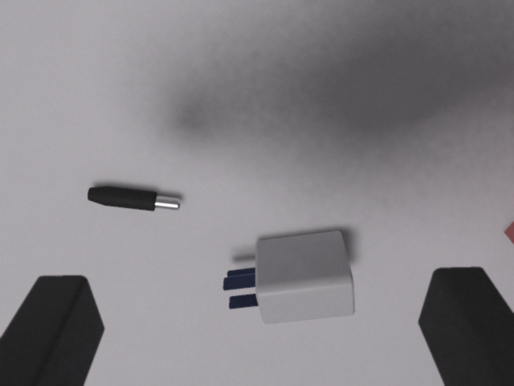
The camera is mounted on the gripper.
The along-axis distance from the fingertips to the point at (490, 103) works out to 8.4 centimeters.
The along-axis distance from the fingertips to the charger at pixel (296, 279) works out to 5.7 centimeters.
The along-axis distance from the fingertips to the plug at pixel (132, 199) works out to 7.9 centimeters.
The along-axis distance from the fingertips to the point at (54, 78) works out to 8.5 centimeters.
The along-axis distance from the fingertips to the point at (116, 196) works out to 7.9 centimeters.
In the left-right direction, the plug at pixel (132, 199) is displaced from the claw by 5.3 centimeters left.
